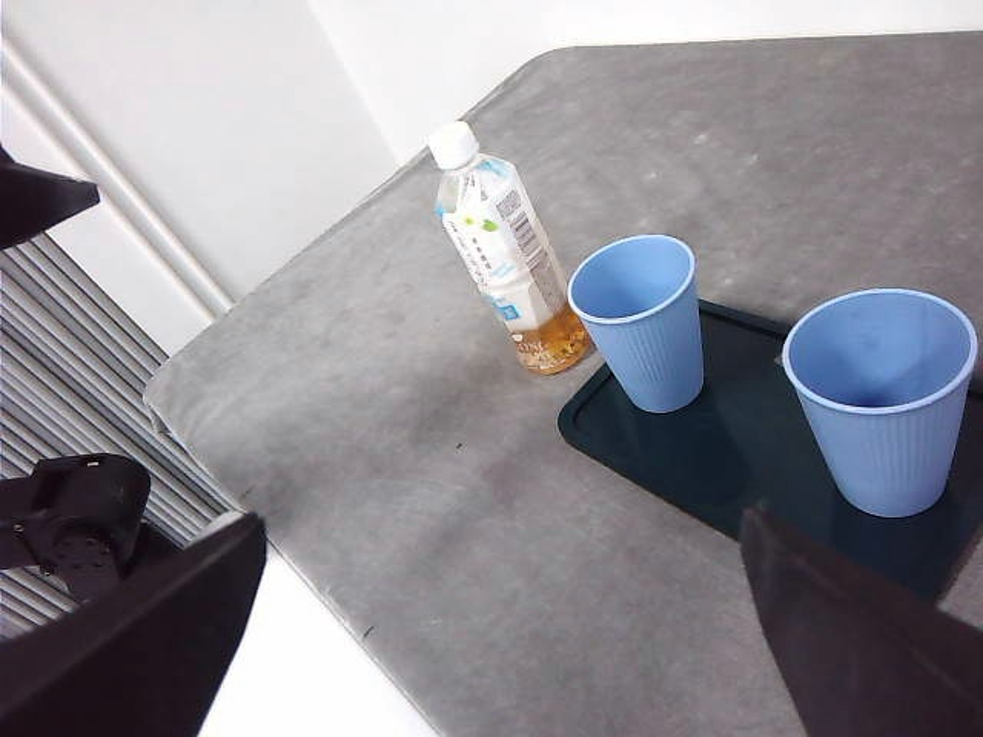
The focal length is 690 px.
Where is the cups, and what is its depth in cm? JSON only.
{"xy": [641, 321], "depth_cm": 42.0}
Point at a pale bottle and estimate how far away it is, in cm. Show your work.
Position in the image: (506, 254)
Edge pixels: (446, 125), (560, 372)
Apparent size = √((560 - 446)² + (372 - 125)²) = 272 px
Actual size ≈ 21.1 cm
Distance = focal length · actual size / apparent size = 690 · 21.1 / 272 = 53.5 cm
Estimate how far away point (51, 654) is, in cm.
7.7
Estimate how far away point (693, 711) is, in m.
0.36
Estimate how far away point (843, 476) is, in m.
0.38
